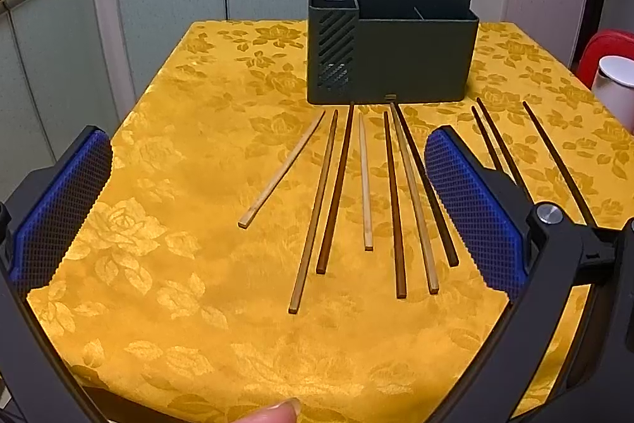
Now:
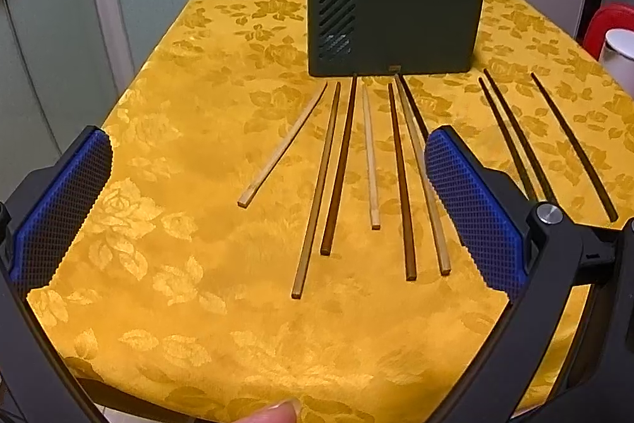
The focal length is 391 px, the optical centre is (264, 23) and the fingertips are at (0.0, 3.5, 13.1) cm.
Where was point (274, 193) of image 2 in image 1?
[273, 215]
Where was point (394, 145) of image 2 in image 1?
[388, 171]
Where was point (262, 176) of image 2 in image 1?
[262, 198]
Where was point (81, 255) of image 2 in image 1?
[88, 270]
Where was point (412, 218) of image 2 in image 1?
[403, 240]
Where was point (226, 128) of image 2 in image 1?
[227, 153]
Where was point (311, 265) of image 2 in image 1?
[308, 283]
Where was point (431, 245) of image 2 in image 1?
[420, 265]
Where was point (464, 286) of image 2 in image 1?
[452, 304]
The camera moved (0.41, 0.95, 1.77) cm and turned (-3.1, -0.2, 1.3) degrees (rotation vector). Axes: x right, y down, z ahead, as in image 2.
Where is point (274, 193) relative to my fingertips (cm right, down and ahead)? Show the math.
Same point in image 1: (273, 215)
Lens distortion: too large to triangulate
Estimated depth ≈ 29.7 cm
Right of the camera ≈ 0.8 cm
Down from the camera ≈ 13.8 cm
Offset = (right, down, depth) - fingertips = (0.8, 13.8, 29.7) - (0.0, 3.5, 13.1) = (0.8, 10.3, 16.6) cm
Is that point where the fingertips would close? no
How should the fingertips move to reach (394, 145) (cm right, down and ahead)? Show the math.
Same point in image 1: (388, 171)
Lens distortion: too large to triangulate
Estimated depth ≈ 33.9 cm
Right of the camera ≈ 12.1 cm
Down from the camera ≈ 11.4 cm
Offset = (right, down, depth) - fingertips = (12.1, 11.4, 33.9) - (0.0, 3.5, 13.1) = (12.1, 7.9, 20.8) cm
Is that point where the fingertips would close? no
